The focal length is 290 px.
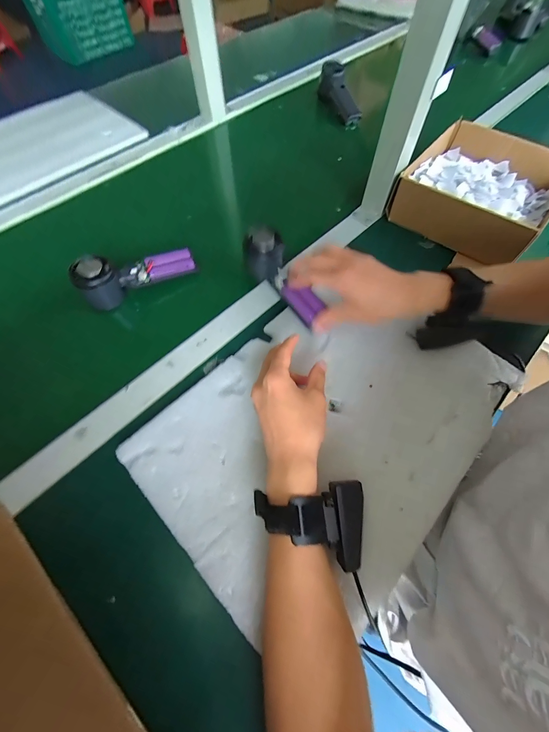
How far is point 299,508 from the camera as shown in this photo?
23.5 cm

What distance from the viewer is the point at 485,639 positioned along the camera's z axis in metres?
0.209

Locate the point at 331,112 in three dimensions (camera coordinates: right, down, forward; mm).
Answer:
(129, -578, 668)

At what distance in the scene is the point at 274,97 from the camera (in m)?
0.728

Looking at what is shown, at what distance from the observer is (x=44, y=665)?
9.18 inches

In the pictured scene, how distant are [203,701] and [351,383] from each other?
319mm

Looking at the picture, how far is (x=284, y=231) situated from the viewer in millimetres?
1060

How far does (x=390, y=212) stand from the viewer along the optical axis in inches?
18.72

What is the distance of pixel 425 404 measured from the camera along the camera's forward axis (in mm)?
342

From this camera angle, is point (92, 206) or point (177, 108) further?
point (177, 108)

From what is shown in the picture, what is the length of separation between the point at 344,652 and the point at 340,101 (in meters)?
0.901

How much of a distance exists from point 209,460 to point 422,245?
44.9 cm

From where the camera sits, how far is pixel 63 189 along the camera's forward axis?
530 mm

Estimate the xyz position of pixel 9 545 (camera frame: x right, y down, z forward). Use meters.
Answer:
(-0.238, 0.162, 0.263)

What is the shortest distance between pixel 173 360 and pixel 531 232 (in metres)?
0.489

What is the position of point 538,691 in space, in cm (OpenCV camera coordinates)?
(14.9, 18.4, 16.5)

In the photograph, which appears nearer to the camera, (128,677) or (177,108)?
(128,677)

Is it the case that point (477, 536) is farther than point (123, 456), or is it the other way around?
point (123, 456)

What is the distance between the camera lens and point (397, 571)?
0.275 meters

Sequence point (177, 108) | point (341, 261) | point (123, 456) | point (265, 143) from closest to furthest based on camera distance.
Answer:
1. point (123, 456)
2. point (341, 261)
3. point (265, 143)
4. point (177, 108)

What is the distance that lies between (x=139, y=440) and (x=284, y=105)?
84.0cm

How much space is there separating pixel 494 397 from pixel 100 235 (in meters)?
0.905

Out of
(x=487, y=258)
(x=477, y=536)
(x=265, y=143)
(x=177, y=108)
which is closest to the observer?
(x=477, y=536)
